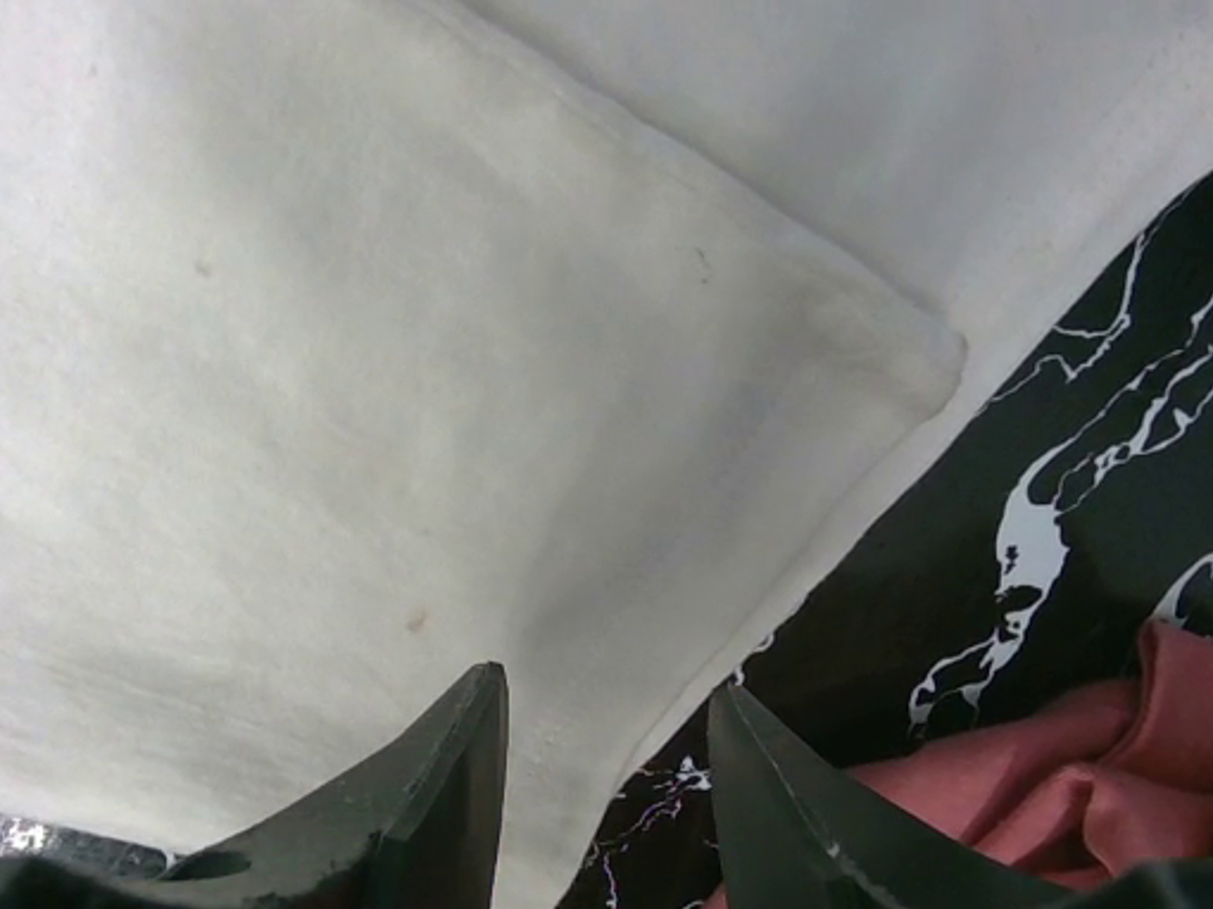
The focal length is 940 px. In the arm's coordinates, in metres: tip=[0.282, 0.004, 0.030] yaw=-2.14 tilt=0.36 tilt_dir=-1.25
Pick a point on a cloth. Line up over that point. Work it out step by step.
Cloth: pixel (1140, 772)
Going straight down, the gripper lands at: (578, 633)
Gap right in the image ≈ 0.112 m
Gap up in the image ≈ -0.040 m
Image right, in the arm's axes = (cos(yaw), sin(yaw)) = (cos(-2.14), sin(-2.14)) = (-0.539, -0.842)
Image up, in the arm's axes = (-sin(yaw), cos(yaw)) = (0.842, -0.539)
Move = gap right * image right + gap up * image up = 0.112 * (-0.539, -0.842) + (-0.040) * (0.842, -0.539) = (-0.094, -0.073) m
New position = tip + move = (0.282, 0.004) + (-0.094, -0.073) = (0.188, -0.069) m
Length of the move = sqrt((-0.094)^2 + (-0.073)^2) = 0.119 m
Lined up to begin with (within 0.02 m)? 0.119 >= 0.02, so no
